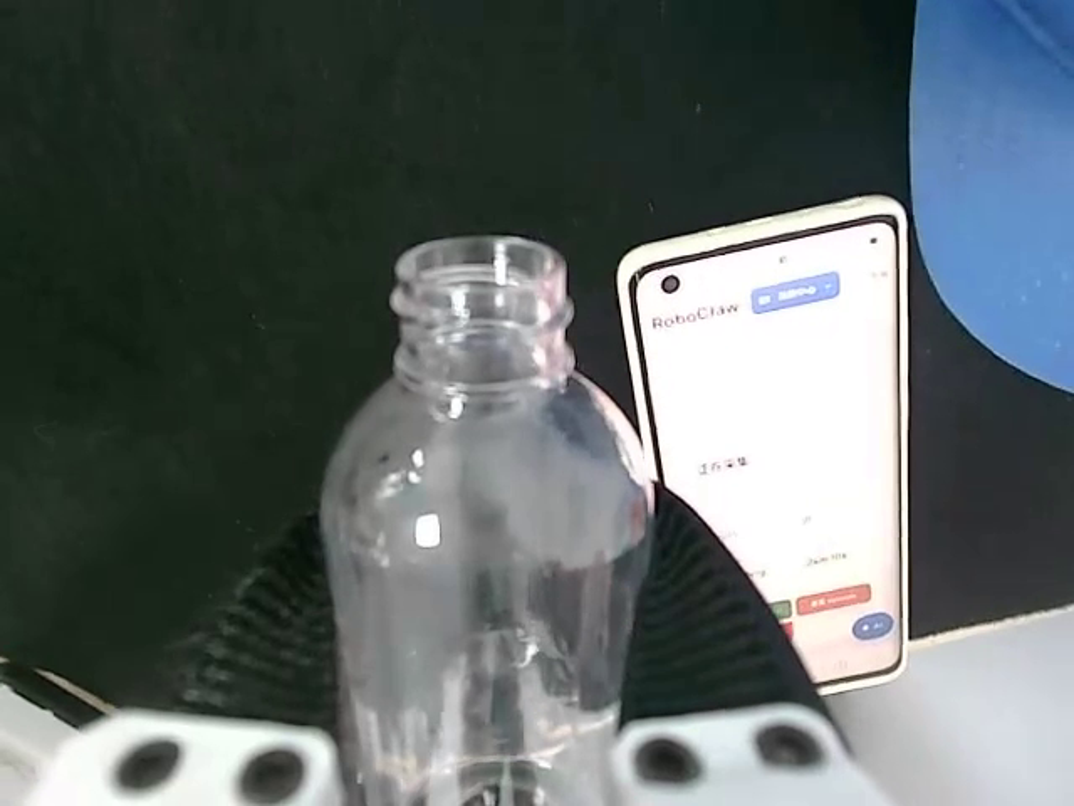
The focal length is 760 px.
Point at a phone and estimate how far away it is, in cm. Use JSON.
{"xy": [766, 326], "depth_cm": 20.8}
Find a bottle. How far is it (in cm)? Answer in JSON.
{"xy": [487, 499], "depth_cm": 10.1}
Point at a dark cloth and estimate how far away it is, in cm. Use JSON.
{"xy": [222, 167], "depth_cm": 18.8}
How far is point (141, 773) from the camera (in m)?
0.073
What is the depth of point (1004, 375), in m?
0.226
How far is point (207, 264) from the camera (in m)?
0.198
